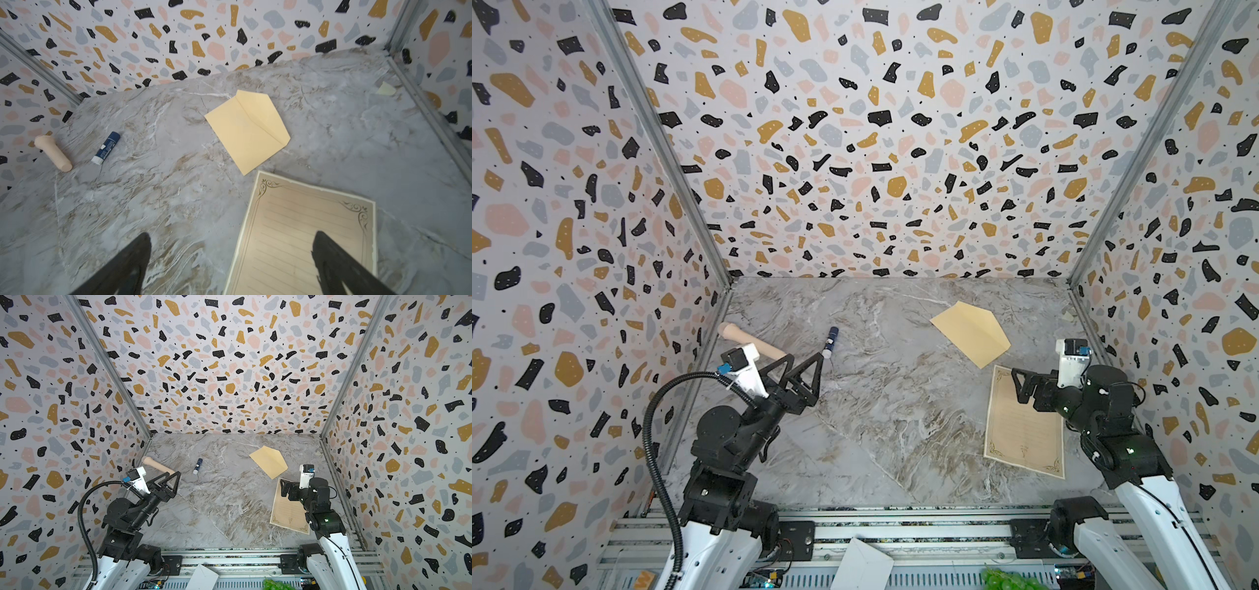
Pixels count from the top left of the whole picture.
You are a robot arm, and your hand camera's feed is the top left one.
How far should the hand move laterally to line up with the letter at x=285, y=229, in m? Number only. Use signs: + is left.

-0.090

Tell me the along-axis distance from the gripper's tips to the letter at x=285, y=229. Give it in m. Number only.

0.121

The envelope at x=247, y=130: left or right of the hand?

right

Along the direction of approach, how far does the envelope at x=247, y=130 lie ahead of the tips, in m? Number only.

0.314

